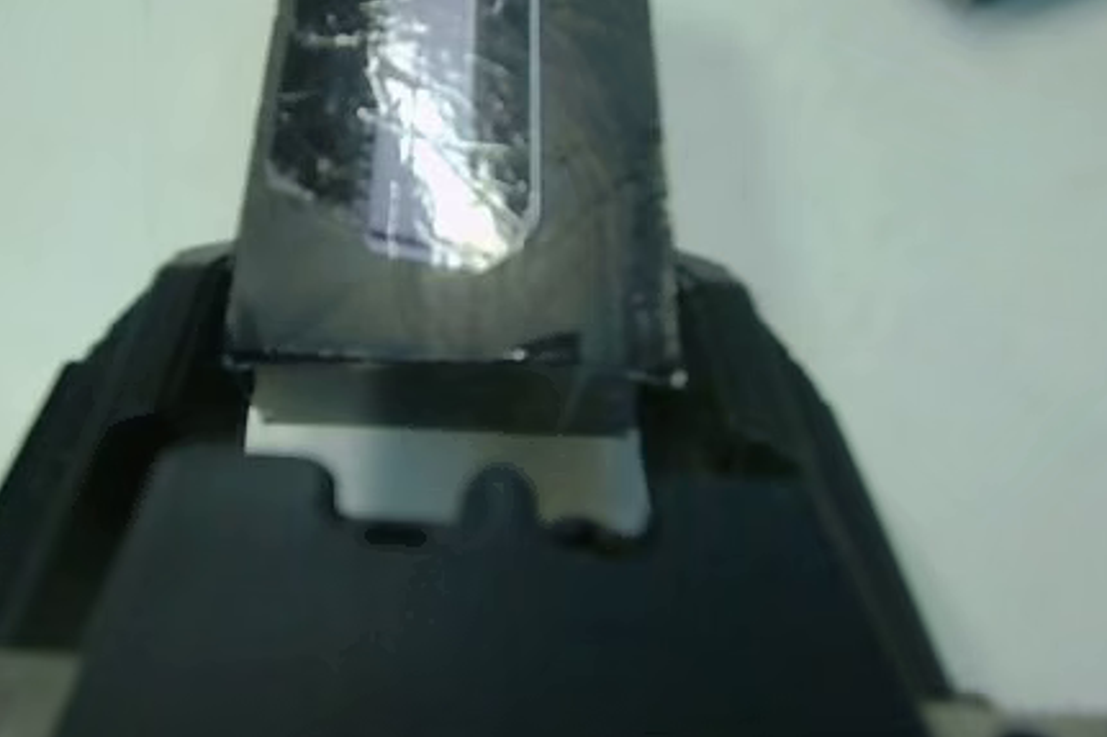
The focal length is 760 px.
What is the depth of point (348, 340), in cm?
8.3
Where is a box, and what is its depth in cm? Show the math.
Pixel: (458, 232)
Endpoints: (262, 94), (655, 102)
Apparent span = sqrt((655 - 262)**2 + (102 - 94)**2) = 393 px
Real span ~ 5.0 cm
Distance = focal length * real span / apparent span = 760 * 5.0 / 393 = 9.7 cm
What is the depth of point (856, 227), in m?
0.153
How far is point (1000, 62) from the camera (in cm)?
16.6
